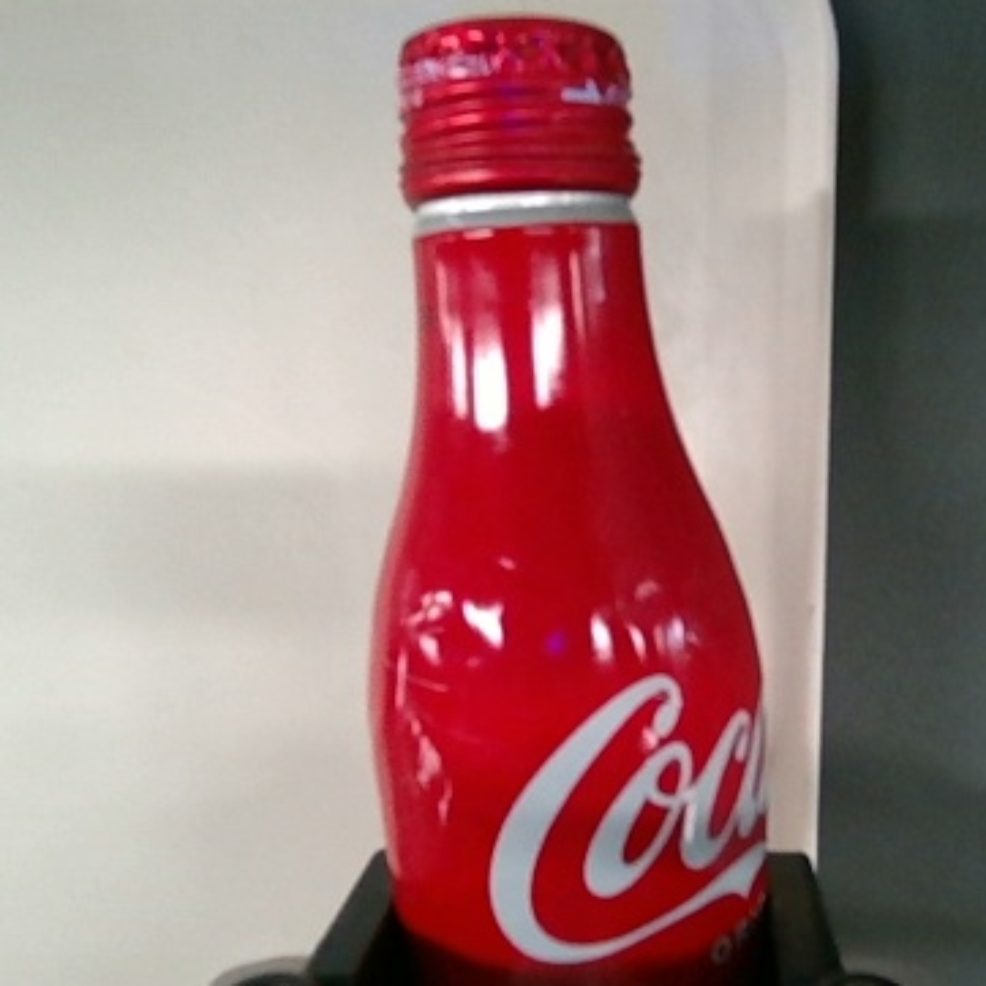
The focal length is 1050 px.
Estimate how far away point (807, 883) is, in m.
0.14
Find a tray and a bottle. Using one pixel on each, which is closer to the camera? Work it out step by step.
Tray: at (58, 434), depth: about 22.9 cm
Bottle: at (576, 655), depth: about 10.9 cm
Depths: 10.9 < 22.9
Answer: bottle
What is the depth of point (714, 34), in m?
0.20
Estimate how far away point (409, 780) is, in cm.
11.7
